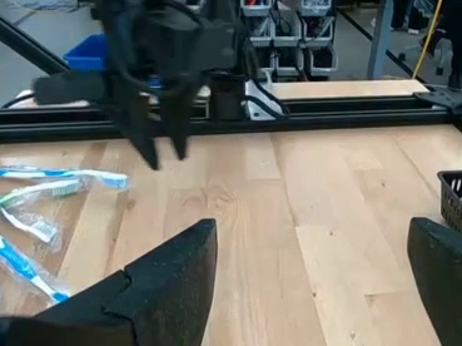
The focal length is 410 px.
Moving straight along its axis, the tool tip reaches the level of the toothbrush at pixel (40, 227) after 11.1 in.
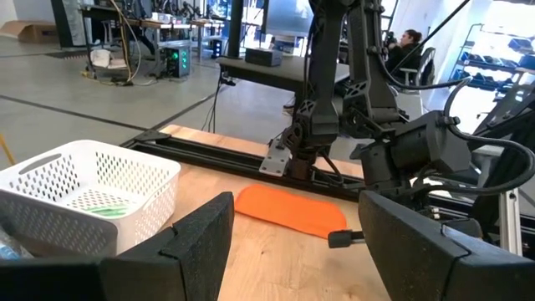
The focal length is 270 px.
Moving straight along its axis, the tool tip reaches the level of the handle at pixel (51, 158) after 10.8 in.
